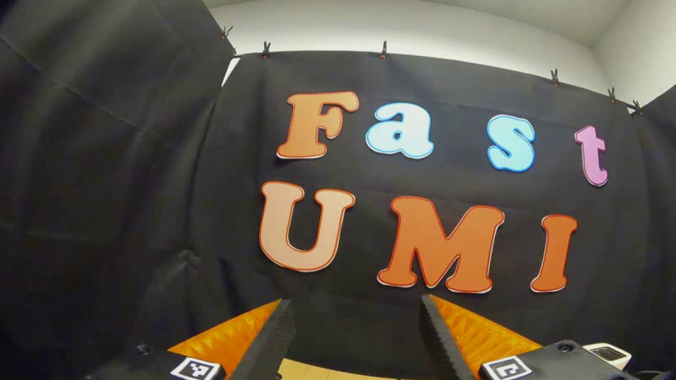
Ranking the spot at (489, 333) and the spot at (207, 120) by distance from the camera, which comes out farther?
The spot at (207, 120)
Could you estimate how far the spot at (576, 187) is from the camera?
~63.5 cm
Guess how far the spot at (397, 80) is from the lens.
~93.9 cm
